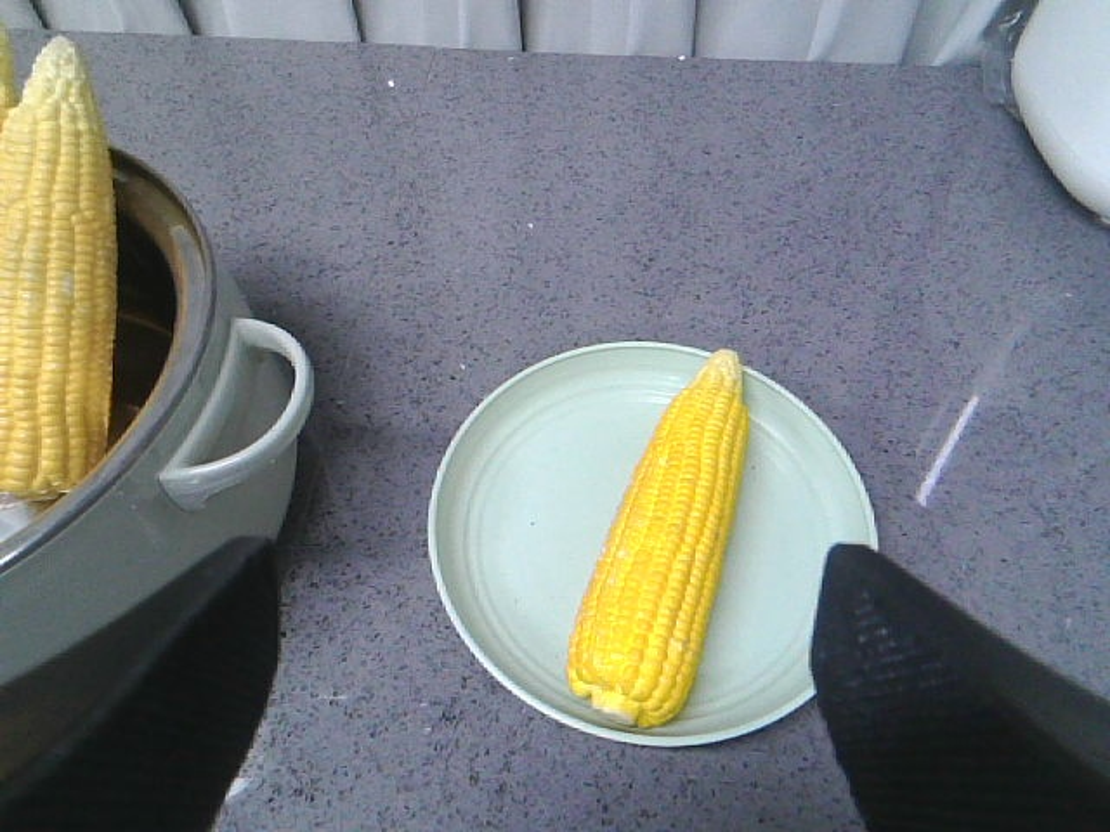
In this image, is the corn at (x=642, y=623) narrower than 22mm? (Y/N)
N
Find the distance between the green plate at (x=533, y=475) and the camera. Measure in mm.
Looks like 414mm.
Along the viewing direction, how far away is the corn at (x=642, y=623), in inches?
Maybe 13.0in.
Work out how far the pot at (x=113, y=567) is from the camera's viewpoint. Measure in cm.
It's 28.4cm away.
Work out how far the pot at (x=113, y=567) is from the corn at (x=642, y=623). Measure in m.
Looks like 0.186m.
